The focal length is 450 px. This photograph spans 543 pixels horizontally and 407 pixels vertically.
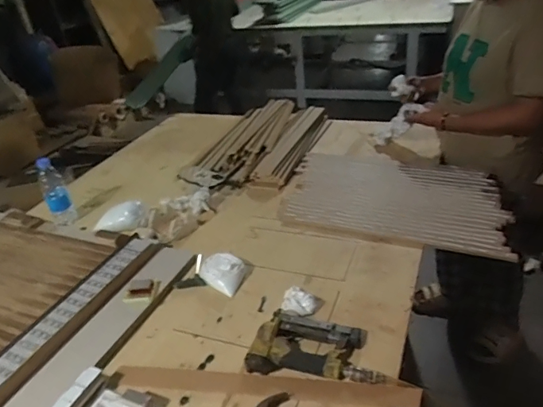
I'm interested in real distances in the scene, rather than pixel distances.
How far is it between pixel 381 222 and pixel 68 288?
0.786 m

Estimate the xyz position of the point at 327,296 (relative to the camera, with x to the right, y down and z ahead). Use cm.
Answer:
(12.3, 20.4, 97.6)

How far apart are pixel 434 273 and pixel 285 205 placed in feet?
2.961

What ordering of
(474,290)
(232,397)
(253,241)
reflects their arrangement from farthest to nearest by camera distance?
(474,290), (253,241), (232,397)

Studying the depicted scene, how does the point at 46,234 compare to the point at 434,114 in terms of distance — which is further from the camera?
the point at 434,114

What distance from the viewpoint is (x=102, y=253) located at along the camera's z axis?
1160 millimetres

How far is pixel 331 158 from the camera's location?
5.112 ft

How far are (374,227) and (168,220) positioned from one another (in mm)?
590

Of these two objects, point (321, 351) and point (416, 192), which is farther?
point (416, 192)

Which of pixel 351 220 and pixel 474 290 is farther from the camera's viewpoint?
pixel 474 290

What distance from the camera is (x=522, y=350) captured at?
1.661m

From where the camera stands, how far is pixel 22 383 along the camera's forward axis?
0.814 meters

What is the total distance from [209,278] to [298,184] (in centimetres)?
51.5

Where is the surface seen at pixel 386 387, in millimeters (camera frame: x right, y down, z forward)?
(196, 313, 758)

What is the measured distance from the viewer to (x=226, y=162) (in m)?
1.582

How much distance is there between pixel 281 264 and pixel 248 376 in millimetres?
322

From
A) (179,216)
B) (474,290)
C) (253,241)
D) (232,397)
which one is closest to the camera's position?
(232,397)

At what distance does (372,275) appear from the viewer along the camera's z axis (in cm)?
102.2

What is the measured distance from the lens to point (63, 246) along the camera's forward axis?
1185mm

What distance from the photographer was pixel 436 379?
64.10 inches

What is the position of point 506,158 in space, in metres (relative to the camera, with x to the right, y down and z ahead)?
(0.739, -0.141, 1.406)

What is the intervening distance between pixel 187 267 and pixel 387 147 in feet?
2.796

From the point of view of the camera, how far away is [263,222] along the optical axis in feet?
4.132
